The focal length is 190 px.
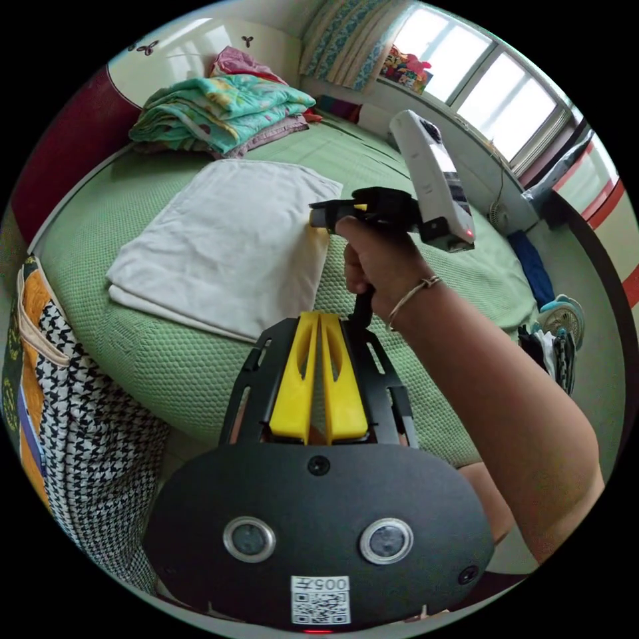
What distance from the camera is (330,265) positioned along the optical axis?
0.895 ft

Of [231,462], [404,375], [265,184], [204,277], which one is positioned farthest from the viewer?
[265,184]

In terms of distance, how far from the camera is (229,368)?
0.196 meters

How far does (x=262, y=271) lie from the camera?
0.814 ft

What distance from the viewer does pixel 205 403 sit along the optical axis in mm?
179

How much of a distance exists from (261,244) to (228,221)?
0.077m

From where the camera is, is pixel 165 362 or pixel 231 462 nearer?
pixel 231 462

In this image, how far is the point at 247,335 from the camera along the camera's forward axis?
8.53 inches

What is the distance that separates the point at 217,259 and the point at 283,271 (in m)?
0.099

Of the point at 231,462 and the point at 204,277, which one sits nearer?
the point at 231,462

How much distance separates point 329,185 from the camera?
0.381 metres

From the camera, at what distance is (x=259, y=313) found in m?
0.230

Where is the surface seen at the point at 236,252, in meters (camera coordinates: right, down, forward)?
(-0.126, -0.105, 0.247)

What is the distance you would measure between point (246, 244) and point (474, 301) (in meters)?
0.536

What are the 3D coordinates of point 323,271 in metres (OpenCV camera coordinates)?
(0.001, -0.076, 0.267)

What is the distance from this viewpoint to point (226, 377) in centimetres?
19.2

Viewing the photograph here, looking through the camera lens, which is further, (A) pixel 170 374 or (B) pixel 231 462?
(A) pixel 170 374

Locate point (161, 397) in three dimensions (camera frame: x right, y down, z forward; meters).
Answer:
(-0.198, 0.090, 0.168)

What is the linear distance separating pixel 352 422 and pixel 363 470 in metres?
0.021

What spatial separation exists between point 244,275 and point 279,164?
368 mm

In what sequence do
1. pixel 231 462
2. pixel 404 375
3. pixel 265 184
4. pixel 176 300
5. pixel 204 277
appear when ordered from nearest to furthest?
pixel 231 462 < pixel 176 300 < pixel 204 277 < pixel 404 375 < pixel 265 184

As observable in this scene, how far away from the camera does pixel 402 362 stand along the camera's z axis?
26.8 cm

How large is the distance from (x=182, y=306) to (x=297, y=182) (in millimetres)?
357
